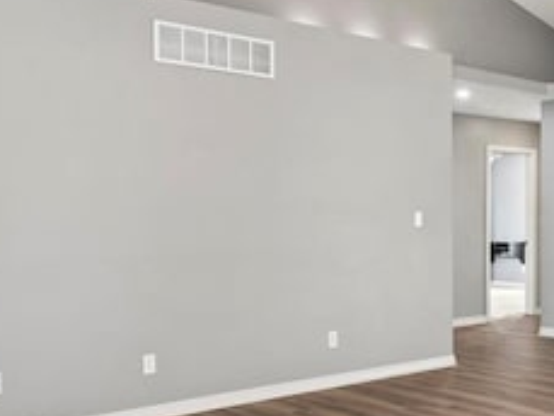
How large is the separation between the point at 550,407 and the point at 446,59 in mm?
3271

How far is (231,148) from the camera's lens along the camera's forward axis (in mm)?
5655

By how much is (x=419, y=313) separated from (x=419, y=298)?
13 centimetres

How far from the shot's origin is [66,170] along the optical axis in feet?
16.6

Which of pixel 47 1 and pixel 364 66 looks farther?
pixel 364 66

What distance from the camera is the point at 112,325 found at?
5.20 meters

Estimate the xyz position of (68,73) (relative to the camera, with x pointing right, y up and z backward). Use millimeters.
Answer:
(-1194, 813, -5077)

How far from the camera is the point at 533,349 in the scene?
7.24 m

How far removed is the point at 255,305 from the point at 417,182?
182 cm

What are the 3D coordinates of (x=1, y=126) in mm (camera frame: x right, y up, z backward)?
(-1504, 464, -4894)

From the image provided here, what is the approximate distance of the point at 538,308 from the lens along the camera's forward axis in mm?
9836

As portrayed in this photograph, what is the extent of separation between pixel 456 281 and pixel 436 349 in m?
2.58

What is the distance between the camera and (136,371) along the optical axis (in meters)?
5.27

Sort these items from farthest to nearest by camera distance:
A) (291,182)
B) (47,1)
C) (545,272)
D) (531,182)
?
(531,182) > (545,272) > (291,182) > (47,1)

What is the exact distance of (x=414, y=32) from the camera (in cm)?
709

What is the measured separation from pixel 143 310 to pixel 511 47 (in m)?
4.80

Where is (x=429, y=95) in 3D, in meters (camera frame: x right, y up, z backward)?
(1.35, 0.99, -6.62)

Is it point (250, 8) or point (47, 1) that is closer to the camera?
point (47, 1)

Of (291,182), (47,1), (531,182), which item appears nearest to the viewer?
(47,1)

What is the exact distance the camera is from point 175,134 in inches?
214

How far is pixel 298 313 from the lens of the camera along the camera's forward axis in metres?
5.91

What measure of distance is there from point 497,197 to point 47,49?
1116cm

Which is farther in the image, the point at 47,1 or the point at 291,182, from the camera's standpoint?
the point at 291,182
